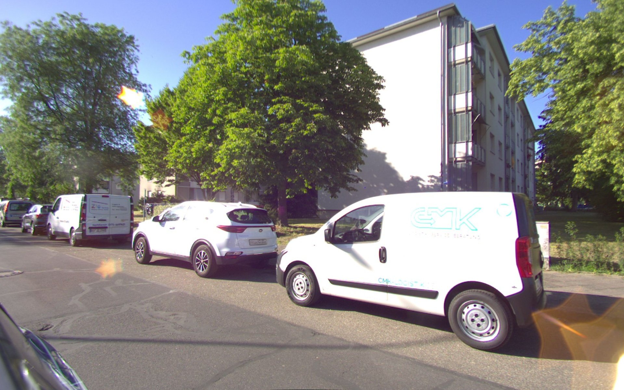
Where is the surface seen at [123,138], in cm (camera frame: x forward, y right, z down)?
(3523, -1995, -581)

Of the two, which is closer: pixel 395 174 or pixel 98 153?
pixel 395 174

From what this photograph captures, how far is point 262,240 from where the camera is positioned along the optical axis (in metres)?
7.27

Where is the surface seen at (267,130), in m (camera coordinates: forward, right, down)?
(12.80, -1.55, -2.44)

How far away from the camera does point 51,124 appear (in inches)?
1307

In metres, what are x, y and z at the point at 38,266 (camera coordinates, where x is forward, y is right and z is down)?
(8.00, -6.63, 1.75)

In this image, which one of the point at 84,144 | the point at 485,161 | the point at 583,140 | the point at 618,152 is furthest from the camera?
the point at 84,144

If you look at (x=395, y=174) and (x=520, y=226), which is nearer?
(x=520, y=226)

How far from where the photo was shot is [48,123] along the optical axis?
31.4 metres

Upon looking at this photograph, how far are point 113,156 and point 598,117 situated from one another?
36.7 m

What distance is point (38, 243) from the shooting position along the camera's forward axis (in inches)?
555

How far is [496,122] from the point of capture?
76.5ft

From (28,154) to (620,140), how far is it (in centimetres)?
4188

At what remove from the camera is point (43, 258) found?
9.56 m

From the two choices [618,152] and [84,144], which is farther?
[84,144]

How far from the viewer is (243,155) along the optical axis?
38.2 ft

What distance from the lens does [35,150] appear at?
32278 mm

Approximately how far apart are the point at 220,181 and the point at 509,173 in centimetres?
2618

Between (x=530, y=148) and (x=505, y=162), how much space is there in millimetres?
19848

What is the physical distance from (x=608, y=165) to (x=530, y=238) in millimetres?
10456

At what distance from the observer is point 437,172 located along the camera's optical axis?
18.4m

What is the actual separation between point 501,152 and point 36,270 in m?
28.3

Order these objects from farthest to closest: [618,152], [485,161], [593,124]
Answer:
1. [485,161]
2. [593,124]
3. [618,152]
